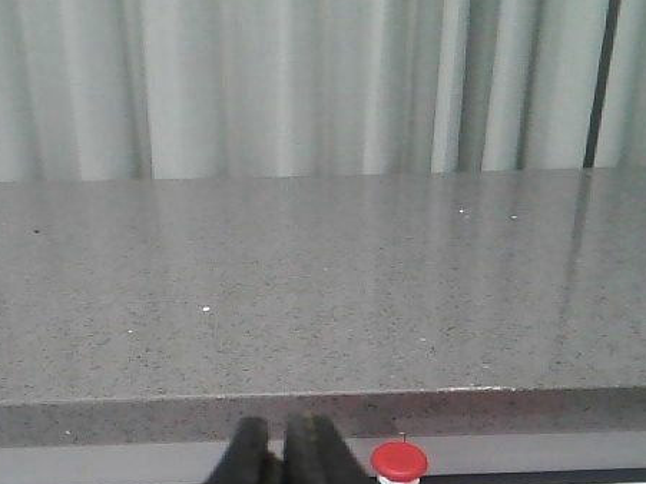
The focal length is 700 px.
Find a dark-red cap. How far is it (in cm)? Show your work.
Pixel: (400, 461)
Edges: (371, 461), (427, 461)
Size in pixels = 427 - 371 = 56 px
True size ≈ 3.8 cm
Distance from the camera = focal length · true size / size in pixels = 700 · 3.8 / 56 = 47.5 cm
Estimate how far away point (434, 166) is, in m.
1.144
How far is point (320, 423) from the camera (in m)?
0.118
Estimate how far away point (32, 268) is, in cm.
78.0
